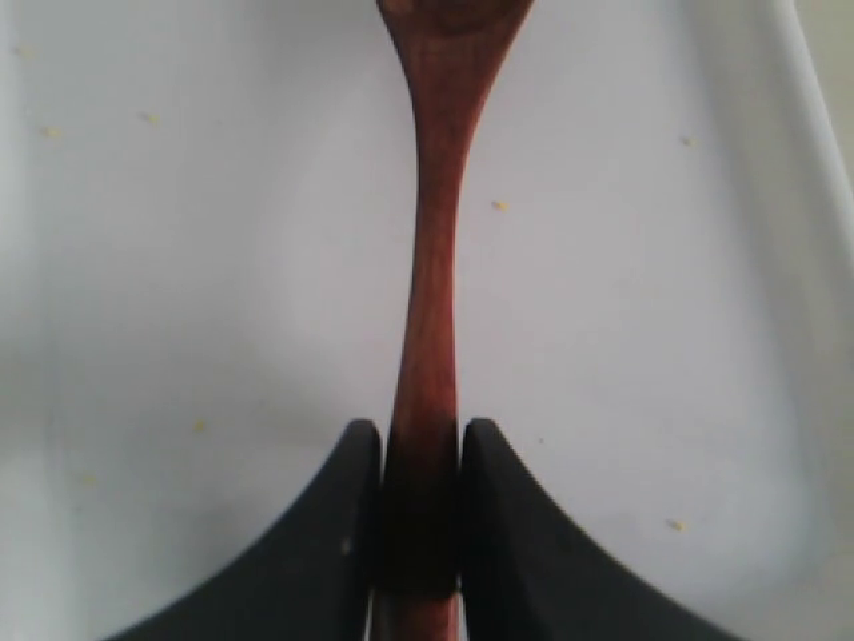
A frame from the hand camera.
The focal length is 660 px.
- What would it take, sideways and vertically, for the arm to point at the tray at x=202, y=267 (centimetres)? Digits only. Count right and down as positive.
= (-4.8, -2.6)
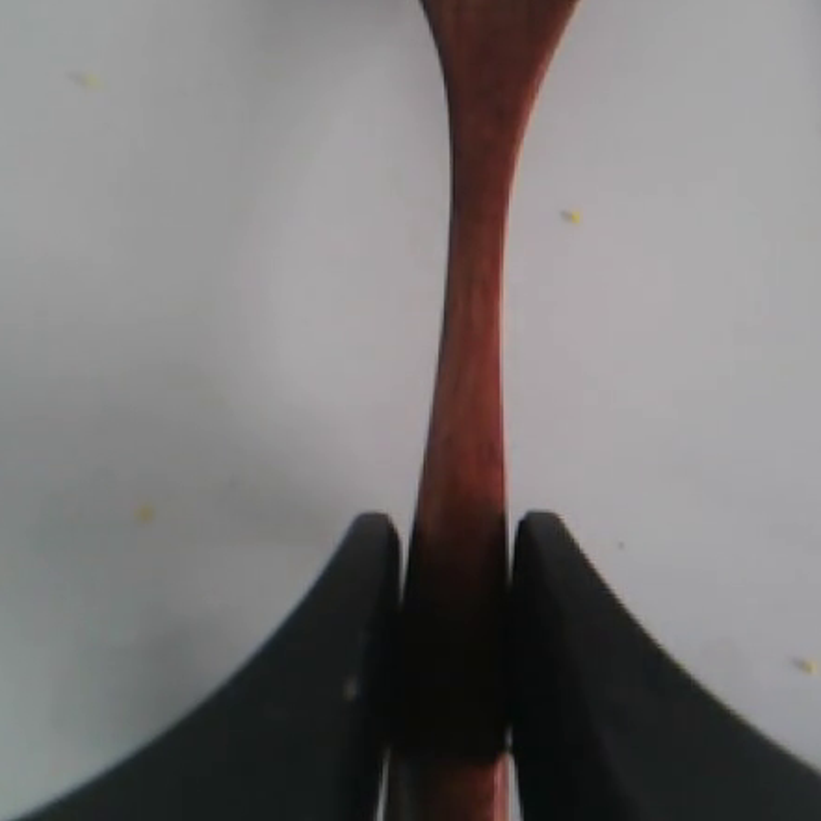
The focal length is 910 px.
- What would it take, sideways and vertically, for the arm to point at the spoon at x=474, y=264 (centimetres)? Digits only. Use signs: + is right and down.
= (0.3, -3.8)
